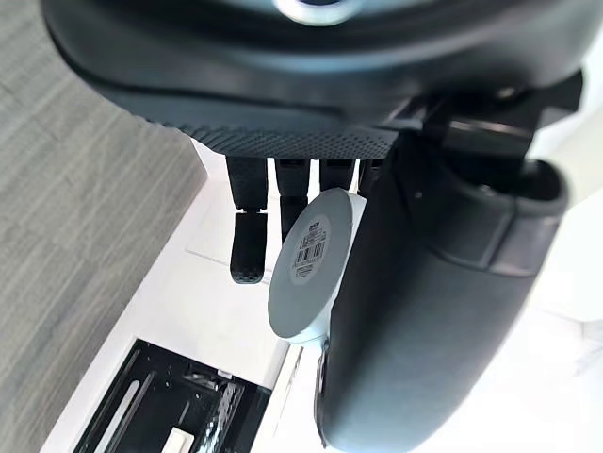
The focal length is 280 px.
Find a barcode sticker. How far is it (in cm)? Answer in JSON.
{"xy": [313, 243], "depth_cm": 11.0}
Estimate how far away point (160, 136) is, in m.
1.085
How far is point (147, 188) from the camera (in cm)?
111.4
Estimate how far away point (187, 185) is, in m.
1.346
